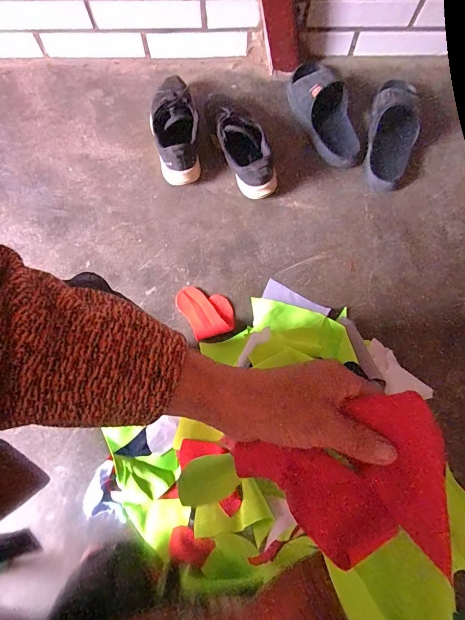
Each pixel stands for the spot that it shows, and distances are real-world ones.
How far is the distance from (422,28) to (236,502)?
41.87 inches

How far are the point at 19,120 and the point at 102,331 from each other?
2.821ft

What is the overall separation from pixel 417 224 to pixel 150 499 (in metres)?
0.774

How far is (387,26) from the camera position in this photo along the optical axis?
835 millimetres

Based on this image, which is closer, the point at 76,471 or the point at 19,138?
the point at 76,471

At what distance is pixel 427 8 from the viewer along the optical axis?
2.600 ft

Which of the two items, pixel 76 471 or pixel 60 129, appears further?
pixel 60 129

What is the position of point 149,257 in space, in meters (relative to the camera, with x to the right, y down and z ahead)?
(-0.178, -0.113, 0.780)

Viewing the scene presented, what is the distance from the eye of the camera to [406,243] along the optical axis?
2.577 feet

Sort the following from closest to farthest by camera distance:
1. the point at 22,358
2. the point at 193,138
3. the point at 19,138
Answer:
the point at 22,358 < the point at 193,138 < the point at 19,138

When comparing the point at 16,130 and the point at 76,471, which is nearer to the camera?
the point at 76,471

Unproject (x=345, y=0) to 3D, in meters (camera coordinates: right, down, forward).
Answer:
(0.239, -0.656, 0.772)

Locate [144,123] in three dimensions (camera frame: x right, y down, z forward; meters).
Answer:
(-0.205, -0.434, 0.851)

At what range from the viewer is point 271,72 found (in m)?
0.890

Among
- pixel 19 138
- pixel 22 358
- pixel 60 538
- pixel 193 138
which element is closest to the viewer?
pixel 22 358

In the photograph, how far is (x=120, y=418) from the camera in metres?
0.245

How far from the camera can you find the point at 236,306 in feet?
2.461

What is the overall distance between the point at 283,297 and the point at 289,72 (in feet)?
1.842

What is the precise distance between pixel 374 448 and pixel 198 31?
37.91 inches

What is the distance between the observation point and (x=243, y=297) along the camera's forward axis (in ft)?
2.489

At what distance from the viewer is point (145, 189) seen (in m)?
0.814

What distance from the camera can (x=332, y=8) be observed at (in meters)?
0.788

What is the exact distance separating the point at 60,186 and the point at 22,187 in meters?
0.085
